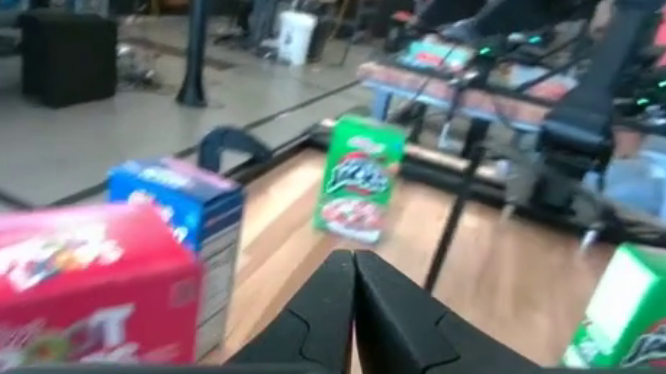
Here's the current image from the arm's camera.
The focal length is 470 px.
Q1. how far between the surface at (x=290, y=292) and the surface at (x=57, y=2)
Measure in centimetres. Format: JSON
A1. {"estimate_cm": 443.6}

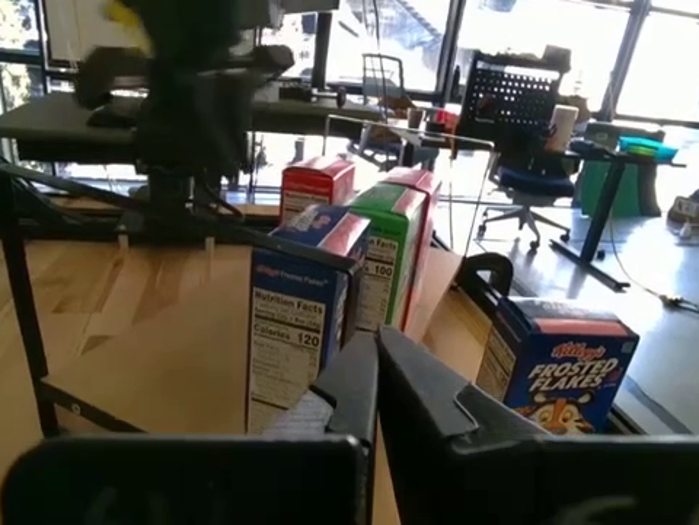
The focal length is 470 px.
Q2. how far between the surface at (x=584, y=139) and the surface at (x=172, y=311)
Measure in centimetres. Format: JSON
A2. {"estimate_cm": 278.1}

